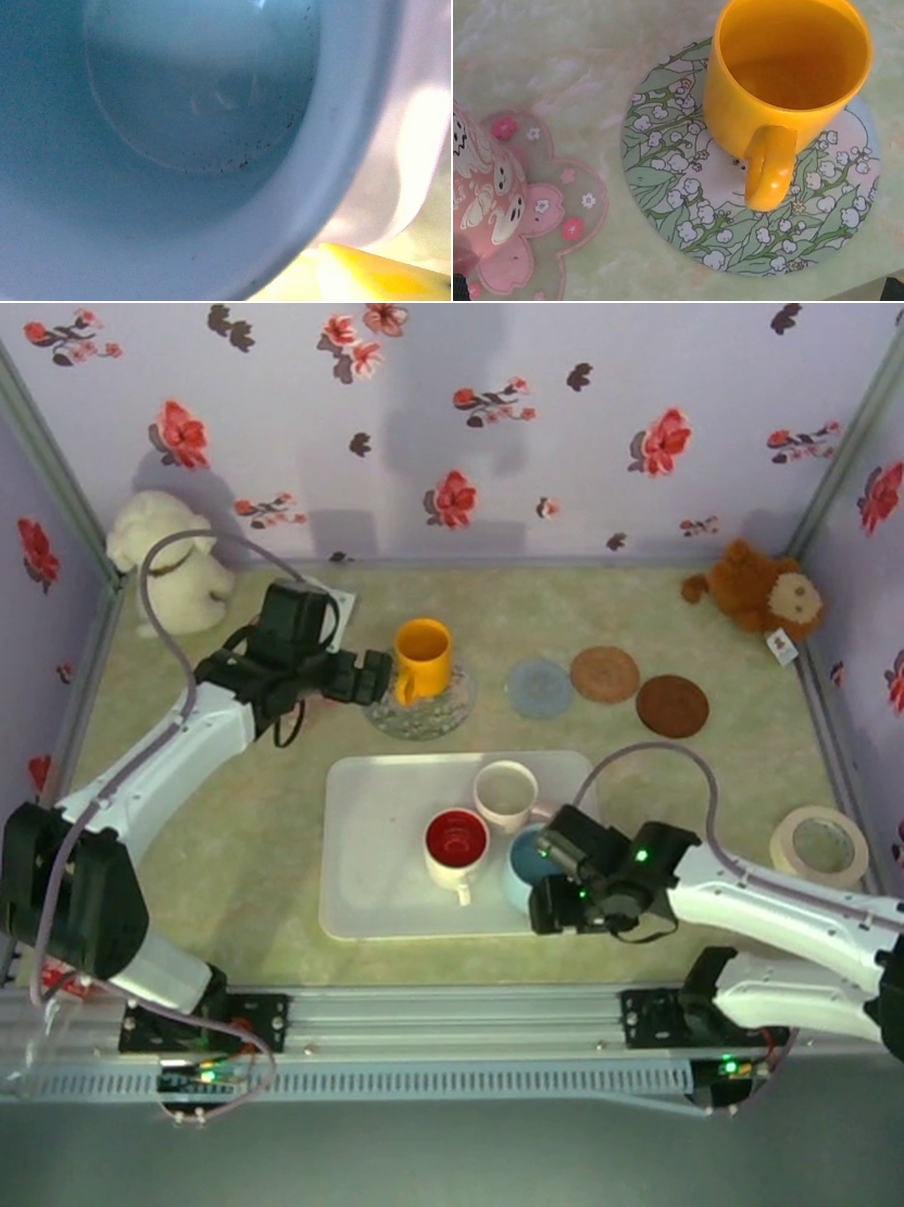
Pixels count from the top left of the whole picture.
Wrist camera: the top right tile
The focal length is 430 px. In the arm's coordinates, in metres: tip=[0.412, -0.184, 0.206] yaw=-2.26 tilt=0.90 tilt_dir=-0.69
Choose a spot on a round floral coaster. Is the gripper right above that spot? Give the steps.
Round floral coaster: at (690, 192)
Spot straight below the gripper: (673, 298)
Error right in the image ≈ 0.011 m
Error up in the image ≈ 0.067 m
Image right, in the arm's axes = (cos(yaw), sin(yaw)) = (cos(-2.26), sin(-2.26)) = (-0.636, -0.772)
Image up, in the arm's axes = (-sin(yaw), cos(yaw)) = (0.772, -0.636)
Move = error right * image right + error up * image up = 0.011 * (-0.636, -0.772) + 0.067 * (0.772, -0.636) = (0.045, -0.051) m
Goal = tip + move = (0.412, -0.184) + (0.045, -0.051) = (0.457, -0.235) m
Distance to move = sqrt(0.045^2 + (-0.051)^2) = 0.068 m
Lined up (within 0.02 m)? 0.068 >= 0.02, so no
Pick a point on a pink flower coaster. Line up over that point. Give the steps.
Pink flower coaster: at (553, 203)
Spot straight below the gripper: (673, 298)
Error right in the image ≈ -0.082 m
Error up in the image ≈ 0.058 m
Image right, in the arm's axes = (cos(yaw), sin(yaw)) = (cos(-2.26), sin(-2.26)) = (-0.636, -0.772)
Image up, in the arm's axes = (-sin(yaw), cos(yaw)) = (0.772, -0.636)
Move = error right * image right + error up * image up = -0.082 * (-0.636, -0.772) + 0.058 * (0.772, -0.636) = (0.097, 0.026) m
Goal = tip + move = (0.412, -0.184) + (0.097, 0.026) = (0.509, -0.158) m
Distance to move = sqrt(0.097^2 + 0.026^2) = 0.100 m
Lined up already (within 0.02 m)? 0.100 >= 0.02, so no
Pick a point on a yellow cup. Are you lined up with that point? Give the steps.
Yellow cup: at (787, 72)
Spot straight below the gripper: (673, 298)
Error right in the image ≈ 0.078 m
Error up in the image ≈ 0.150 m
Image right, in the arm's axes = (cos(yaw), sin(yaw)) = (cos(-2.26), sin(-2.26)) = (-0.636, -0.772)
Image up, in the arm's axes = (-sin(yaw), cos(yaw)) = (0.772, -0.636)
Move = error right * image right + error up * image up = 0.078 * (-0.636, -0.772) + 0.150 * (0.772, -0.636) = (0.066, -0.156) m
Goal = tip + move = (0.412, -0.184) + (0.066, -0.156) = (0.478, -0.340) m
Distance to move = sqrt(0.066^2 + (-0.156)^2) = 0.169 m
Lined up (within 0.02 m)? 0.169 >= 0.02, so no
